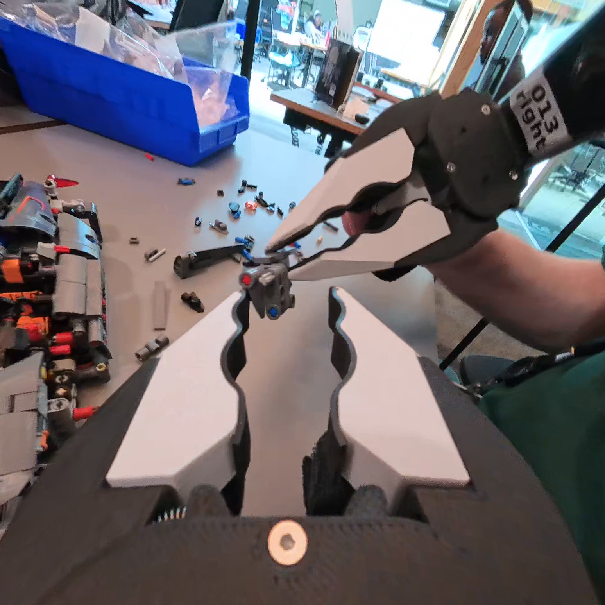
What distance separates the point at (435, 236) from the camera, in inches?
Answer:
7.4 inches.
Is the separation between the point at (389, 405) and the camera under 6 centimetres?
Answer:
No.
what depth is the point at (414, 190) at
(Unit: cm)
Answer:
20.6 centimetres.
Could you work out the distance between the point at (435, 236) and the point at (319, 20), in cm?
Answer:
675.7 centimetres.
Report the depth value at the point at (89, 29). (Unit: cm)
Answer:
42.2 centimetres.
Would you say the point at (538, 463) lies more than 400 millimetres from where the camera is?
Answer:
No.
